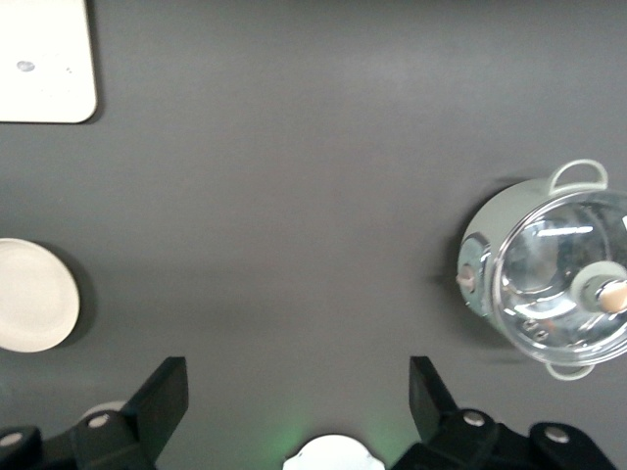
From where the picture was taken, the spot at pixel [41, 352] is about 67.1 centimetres away.
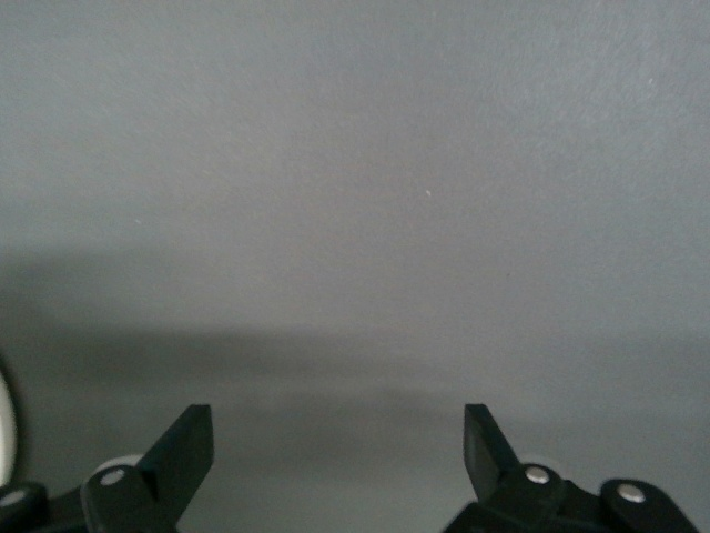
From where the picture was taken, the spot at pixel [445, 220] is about 24.6 centimetres away.
